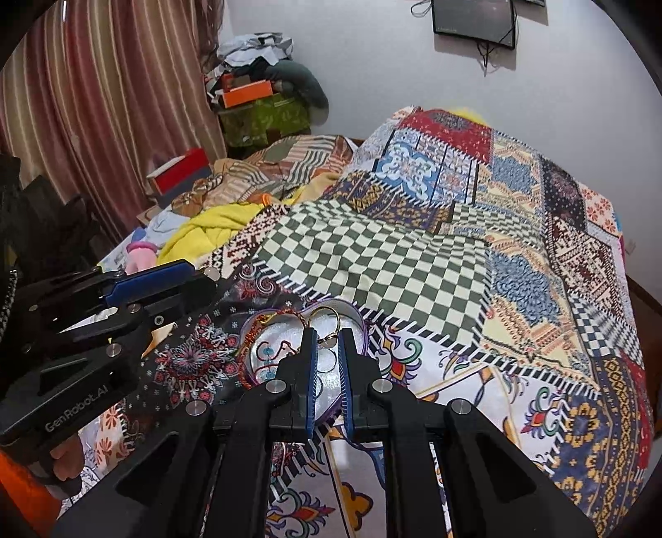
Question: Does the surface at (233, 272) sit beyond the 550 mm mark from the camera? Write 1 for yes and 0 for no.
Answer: 0

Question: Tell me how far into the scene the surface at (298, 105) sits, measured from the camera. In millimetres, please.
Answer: 1380 mm

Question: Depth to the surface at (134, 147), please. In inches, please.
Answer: 44.3 in

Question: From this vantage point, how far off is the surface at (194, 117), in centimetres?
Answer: 130.7 cm

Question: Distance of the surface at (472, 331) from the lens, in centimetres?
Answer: 18.5 cm

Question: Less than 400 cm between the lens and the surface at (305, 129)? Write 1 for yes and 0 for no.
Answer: 1

